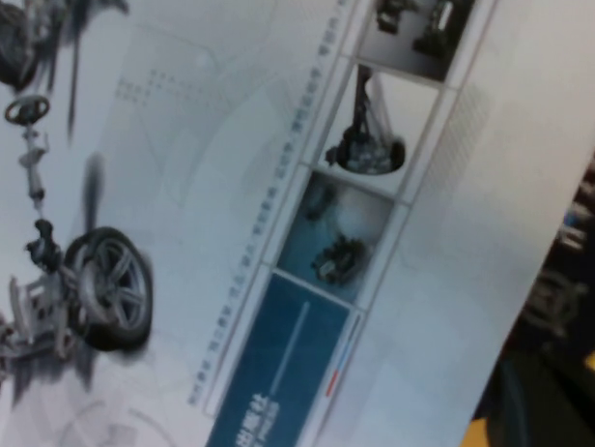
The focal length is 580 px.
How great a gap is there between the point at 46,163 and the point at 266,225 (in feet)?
0.230

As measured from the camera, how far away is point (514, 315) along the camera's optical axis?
0.121 m

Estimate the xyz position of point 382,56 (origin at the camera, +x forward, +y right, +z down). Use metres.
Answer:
(0.133, 0.019, -0.037)

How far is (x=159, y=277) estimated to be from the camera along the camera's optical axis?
152 mm

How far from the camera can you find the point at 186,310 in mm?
149

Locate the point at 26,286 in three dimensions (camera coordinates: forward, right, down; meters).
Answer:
(0.168, -0.077, 0.018)

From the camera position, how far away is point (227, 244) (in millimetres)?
145

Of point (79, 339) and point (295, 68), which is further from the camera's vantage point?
point (79, 339)

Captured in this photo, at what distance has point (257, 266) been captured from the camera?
0.142 meters

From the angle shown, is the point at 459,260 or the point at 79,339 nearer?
the point at 459,260

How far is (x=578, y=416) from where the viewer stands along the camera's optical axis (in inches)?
3.47

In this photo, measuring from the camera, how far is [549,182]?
119 mm

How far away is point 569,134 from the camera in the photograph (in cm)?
11.8

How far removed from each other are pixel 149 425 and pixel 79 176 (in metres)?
0.069

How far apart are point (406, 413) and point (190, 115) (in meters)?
0.089

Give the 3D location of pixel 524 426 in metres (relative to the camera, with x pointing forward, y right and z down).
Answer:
(0.090, 0.035, 0.031)

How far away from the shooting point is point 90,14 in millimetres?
163

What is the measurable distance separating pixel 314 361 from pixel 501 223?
0.052m

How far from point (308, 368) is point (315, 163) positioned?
4.8 centimetres

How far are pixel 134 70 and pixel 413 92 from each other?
75 mm

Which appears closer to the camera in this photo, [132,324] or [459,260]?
[459,260]
